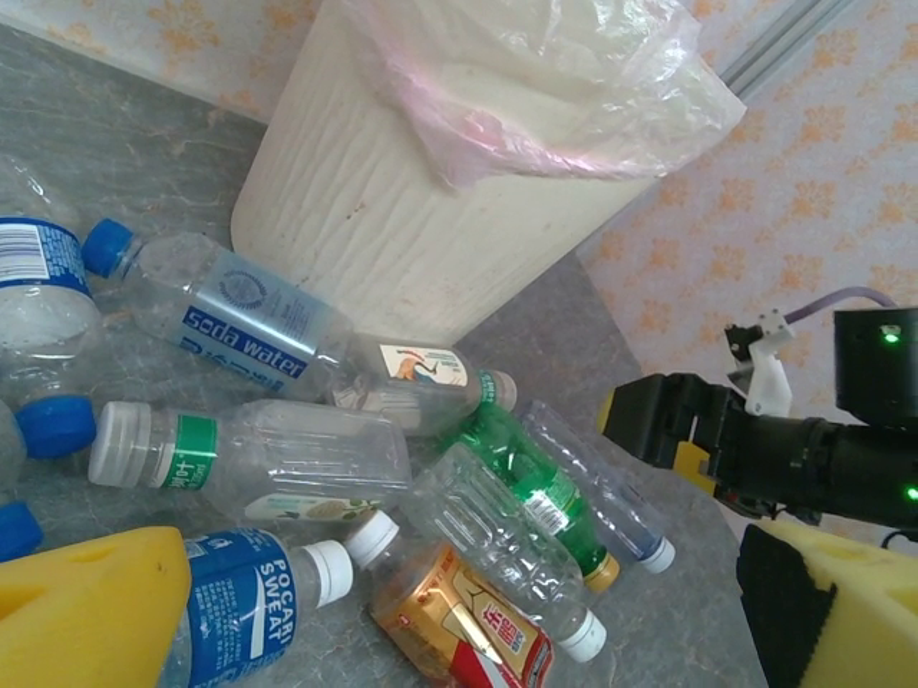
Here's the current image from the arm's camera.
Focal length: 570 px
(1) If someone meant to list the blue-labelled bottle at <195, 294> and the green bottle at <492, 433> from left to right but mistakenly went right to left, which would they name first, the blue-labelled bottle at <195, 294> or the green bottle at <492, 433>?
Solution: the green bottle
(2) Once the picture is given a quarter turn to the right, is the blue-labelled bottle at <195, 294> positioned higher or lower than the green bottle at <492, 433>?
Solution: higher
(3) Cropping in from just one edge, from which edge, bottom or top, would the blue-labelled bottle at <195, 294> survive longer than the green bottle at <492, 433>?
Solution: bottom
